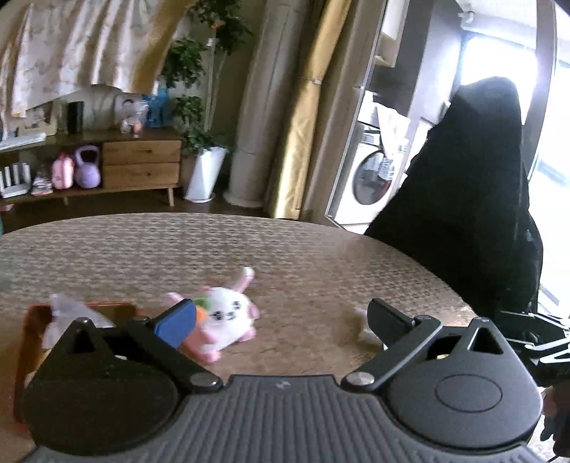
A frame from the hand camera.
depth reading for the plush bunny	0.326 m.
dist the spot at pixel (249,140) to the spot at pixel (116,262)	1.410 m.
